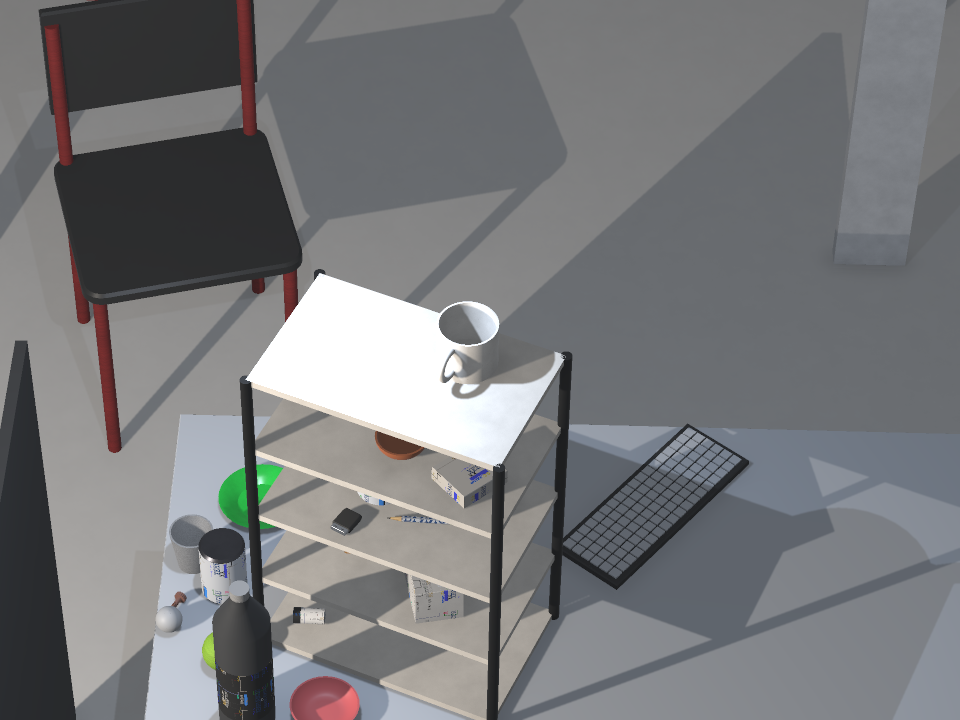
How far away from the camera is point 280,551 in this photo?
4.929m

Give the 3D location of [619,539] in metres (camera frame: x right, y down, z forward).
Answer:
(0.228, 0.294, 5.144)

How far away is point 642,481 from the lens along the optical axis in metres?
5.232

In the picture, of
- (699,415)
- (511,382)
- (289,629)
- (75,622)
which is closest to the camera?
(511,382)

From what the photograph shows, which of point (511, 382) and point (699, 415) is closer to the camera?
point (511, 382)

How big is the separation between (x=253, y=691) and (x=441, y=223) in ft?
7.537

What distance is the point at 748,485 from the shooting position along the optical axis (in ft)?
17.229

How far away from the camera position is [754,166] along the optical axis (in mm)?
7074

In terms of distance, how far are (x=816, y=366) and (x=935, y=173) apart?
678 mm

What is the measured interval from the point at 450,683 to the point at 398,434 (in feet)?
1.953

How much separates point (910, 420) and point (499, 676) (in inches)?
72.87

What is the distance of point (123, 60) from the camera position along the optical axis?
6229 millimetres

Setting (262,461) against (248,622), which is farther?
(262,461)

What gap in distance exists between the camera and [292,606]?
504.4 centimetres

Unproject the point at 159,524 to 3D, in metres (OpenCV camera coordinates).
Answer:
(-0.644, 0.331, 6.321)

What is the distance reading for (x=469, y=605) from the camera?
191.32 inches

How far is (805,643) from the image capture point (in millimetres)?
5022

